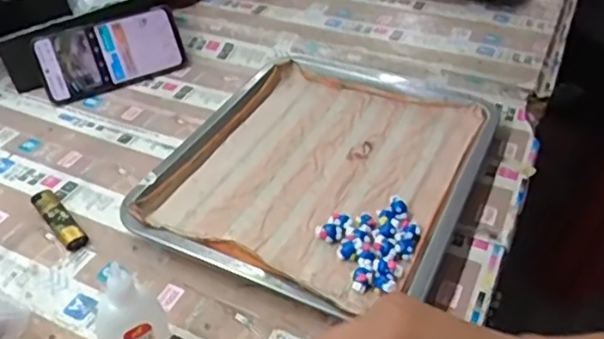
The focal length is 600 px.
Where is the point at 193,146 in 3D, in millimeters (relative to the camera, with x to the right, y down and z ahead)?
(-109, -24, 605)

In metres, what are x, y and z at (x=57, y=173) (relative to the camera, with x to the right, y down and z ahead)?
(-0.234, 0.004, 0.572)

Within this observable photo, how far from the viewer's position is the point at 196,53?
72.6 centimetres

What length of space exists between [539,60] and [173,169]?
0.396 metres

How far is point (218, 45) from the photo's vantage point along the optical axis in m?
0.729

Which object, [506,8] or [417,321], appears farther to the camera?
[506,8]

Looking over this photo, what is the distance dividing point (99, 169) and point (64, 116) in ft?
0.345

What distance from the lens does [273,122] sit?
2.075 ft

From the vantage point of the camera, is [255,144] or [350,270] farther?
[255,144]

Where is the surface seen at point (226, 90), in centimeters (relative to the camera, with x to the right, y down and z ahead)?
(-8.6, -9.0, 67.6)

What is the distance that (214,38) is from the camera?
73.3 centimetres

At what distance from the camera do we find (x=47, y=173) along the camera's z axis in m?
0.572

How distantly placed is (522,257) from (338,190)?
3.377ft

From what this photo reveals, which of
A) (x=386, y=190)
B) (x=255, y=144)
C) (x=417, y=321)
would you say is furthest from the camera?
(x=255, y=144)

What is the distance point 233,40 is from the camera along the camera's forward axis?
2.388ft

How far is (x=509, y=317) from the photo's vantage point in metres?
1.184

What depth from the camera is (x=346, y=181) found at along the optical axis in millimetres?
559

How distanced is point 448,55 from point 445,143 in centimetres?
11.9

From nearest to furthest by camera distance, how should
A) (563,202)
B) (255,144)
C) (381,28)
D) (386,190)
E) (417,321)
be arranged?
(417,321), (386,190), (255,144), (381,28), (563,202)

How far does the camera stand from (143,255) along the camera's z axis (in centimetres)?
49.6

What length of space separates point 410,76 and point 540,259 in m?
0.955

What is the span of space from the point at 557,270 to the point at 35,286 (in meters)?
1.263

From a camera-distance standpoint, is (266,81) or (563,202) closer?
(266,81)
